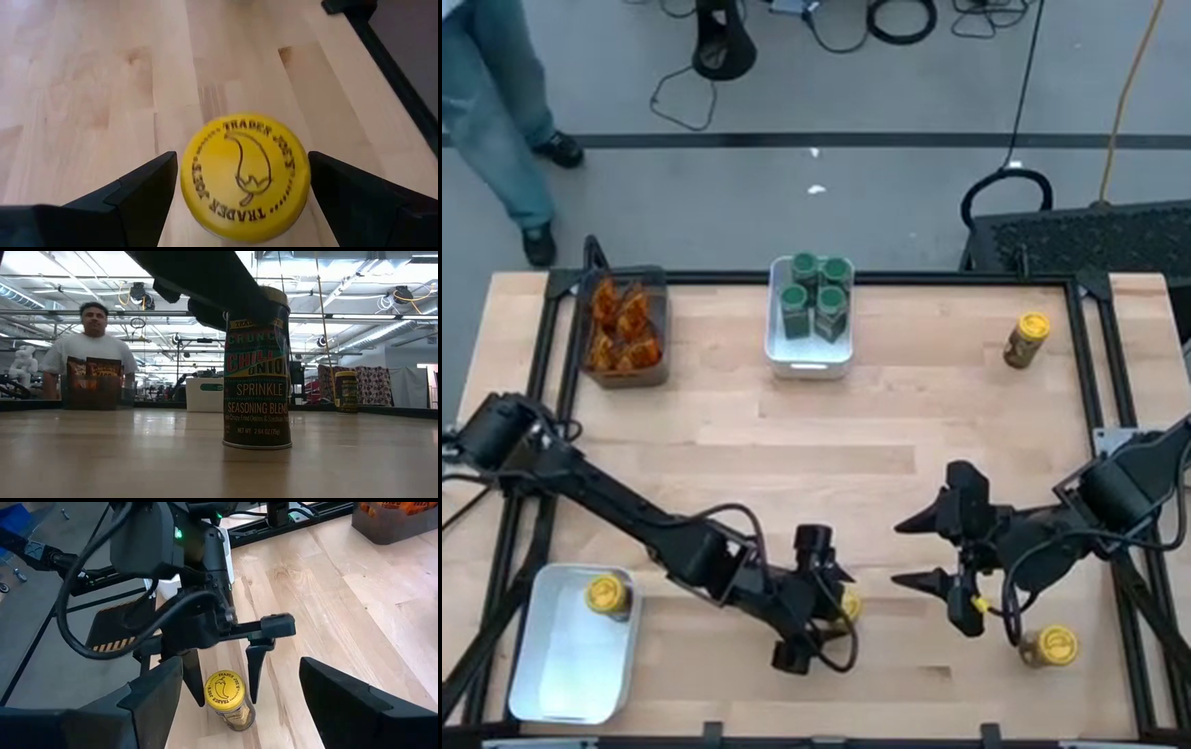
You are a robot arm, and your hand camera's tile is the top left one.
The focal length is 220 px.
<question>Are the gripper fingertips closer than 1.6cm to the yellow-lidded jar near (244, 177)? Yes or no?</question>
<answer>No.</answer>
